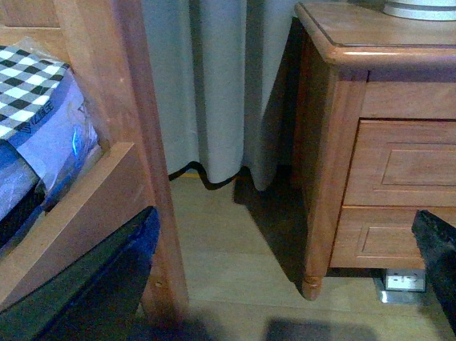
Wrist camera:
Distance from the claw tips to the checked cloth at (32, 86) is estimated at 10.5 in.
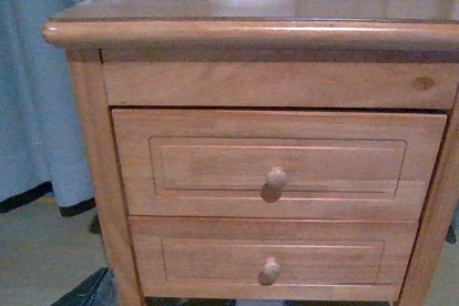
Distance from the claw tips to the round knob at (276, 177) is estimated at 15.9 in.
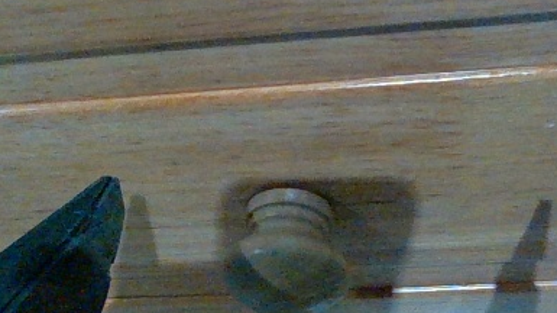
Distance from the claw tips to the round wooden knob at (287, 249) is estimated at 0.6 in.
